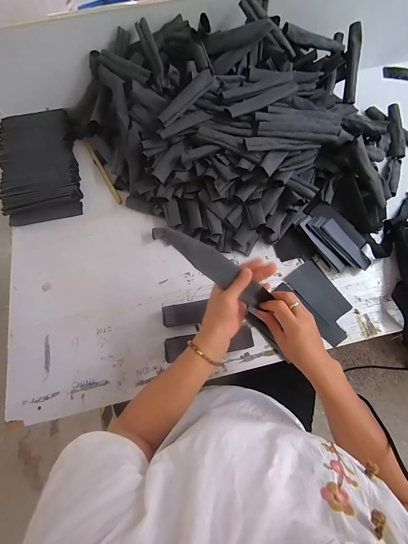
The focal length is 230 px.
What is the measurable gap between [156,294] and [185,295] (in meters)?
0.07

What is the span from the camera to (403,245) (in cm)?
60.3

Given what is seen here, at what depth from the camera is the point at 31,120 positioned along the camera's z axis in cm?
73.3

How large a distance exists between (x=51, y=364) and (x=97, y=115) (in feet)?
2.07

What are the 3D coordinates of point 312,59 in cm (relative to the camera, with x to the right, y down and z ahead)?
(30.0, -58.7, 64.5)

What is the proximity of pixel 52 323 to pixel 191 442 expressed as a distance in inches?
18.65

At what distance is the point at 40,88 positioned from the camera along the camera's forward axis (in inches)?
27.44

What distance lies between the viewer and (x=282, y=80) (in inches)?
23.00

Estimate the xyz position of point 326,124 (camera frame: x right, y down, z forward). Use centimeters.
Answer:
(29.2, -35.0, 55.5)

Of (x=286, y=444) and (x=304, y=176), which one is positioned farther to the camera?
(x=304, y=176)

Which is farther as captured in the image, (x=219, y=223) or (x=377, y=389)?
(x=377, y=389)

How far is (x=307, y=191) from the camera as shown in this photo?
0.57 m

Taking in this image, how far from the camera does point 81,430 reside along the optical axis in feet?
3.90

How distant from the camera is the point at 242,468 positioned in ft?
0.77

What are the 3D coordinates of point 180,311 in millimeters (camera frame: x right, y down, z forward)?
(-55, 93, 547)

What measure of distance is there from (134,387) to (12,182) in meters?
0.65

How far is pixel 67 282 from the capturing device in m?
0.60

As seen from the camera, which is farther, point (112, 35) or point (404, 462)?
point (404, 462)

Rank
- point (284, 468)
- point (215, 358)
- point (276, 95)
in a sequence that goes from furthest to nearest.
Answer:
point (276, 95) → point (215, 358) → point (284, 468)

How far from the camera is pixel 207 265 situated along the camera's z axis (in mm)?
381

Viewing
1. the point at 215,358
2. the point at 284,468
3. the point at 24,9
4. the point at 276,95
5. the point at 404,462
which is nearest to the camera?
the point at 284,468

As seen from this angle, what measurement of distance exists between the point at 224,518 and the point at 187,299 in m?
0.41

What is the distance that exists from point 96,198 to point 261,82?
0.54 metres
